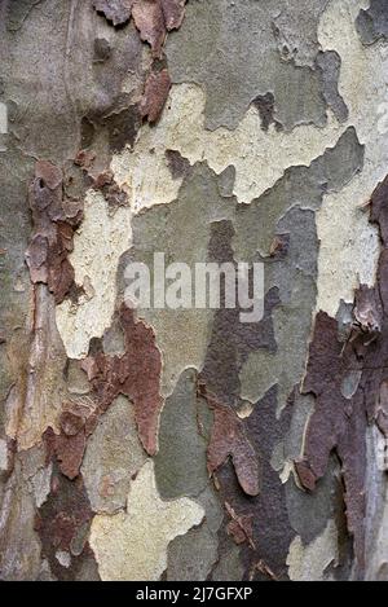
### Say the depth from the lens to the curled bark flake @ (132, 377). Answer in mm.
779mm

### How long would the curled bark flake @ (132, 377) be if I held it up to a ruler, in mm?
95mm

